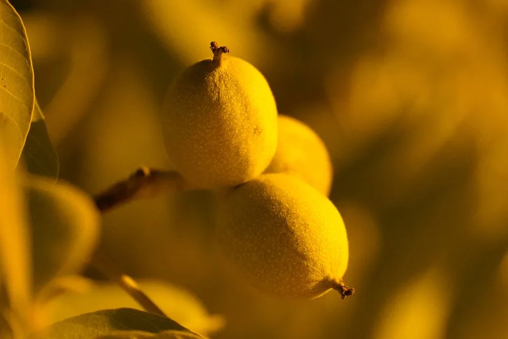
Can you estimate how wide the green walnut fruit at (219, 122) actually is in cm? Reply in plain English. Approximately 3.7 cm.
